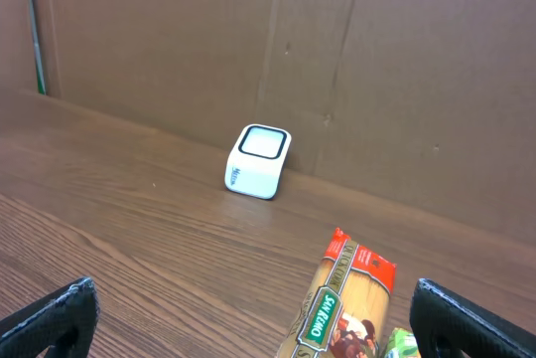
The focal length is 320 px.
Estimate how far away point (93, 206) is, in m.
0.45
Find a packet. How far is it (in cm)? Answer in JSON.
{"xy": [338, 322], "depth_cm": 27.6}
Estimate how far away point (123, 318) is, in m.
0.29
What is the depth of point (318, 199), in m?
0.56
